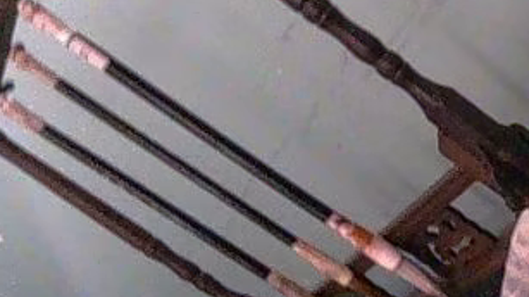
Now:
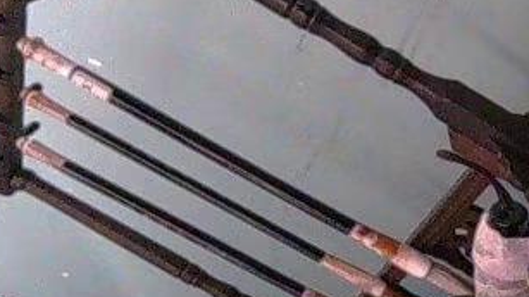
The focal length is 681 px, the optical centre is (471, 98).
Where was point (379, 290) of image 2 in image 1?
[347, 279]
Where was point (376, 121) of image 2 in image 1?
[351, 116]
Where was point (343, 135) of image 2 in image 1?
[316, 126]
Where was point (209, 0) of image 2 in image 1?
out of view
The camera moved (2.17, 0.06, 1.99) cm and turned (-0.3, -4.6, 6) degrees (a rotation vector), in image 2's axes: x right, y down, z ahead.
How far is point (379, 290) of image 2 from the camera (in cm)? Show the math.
Match in image 1: (347, 279)
Lens distortion: small
With the camera's turn undone = (347, 279) rotated by (0.3, 4.6, -6) degrees = (422, 282)
Shift in x = 422 - 379 = 43 px
Pixels from centre = 422 - 471 = -49 px
Depth = (focal length × move right - pixels from centre × move ahead) / shift = (681 × 2.17 - (-49) × 1.99) / 43 = (1477.77 - (-97.51)) / 43 = 1575.28 / 43 = 36.6 cm
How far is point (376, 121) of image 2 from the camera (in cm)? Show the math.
Match in image 1: (351, 116)
Lens distortion: small
With the camera's turn undone = (351, 116) rotated by (0.3, 4.6, -6) degrees = (409, 122)
Shift in x = 409 - 376 = 33 px
Pixels from centre = 409 - 471 = -62 px
Depth = (focal length × move right - pixels from centre × move ahead) / shift = (681 × 2.17 - (-62) × 1.99) / 33 = (1477.77 - (-123.38)) / 33 = 1601.15 / 33 = 48.5 cm
